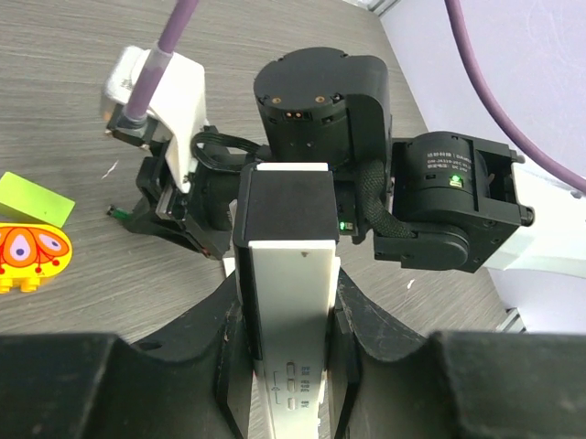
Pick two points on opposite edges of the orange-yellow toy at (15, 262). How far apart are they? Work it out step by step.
Real size ~ 4.3 cm
Opposite edges: (15, 223), (15, 286)
Size in the image = 286 - 223 = 63 px
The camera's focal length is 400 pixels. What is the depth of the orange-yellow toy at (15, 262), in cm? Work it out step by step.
Distance = focal length * real size / size in the image = 400 * 4.3 / 63 = 27.3 cm
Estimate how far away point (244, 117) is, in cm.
49.8
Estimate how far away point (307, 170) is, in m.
0.098
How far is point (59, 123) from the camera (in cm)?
34.7
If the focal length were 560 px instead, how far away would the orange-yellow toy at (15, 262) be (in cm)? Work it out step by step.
Distance = focal length * real size / size in the image = 560 * 4.3 / 63 = 38.2 cm
